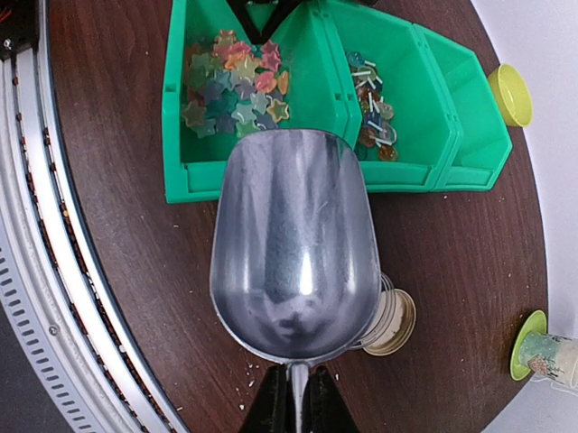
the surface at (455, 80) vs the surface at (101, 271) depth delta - 8.7 cm
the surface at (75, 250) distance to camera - 24.4 cm
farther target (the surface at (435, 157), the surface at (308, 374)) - the surface at (435, 157)
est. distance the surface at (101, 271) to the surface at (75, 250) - 3.4 cm
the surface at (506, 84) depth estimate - 41.8 cm
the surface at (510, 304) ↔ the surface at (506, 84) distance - 39.8 cm
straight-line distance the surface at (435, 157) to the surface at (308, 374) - 24.9 cm
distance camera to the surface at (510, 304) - 44.8 cm
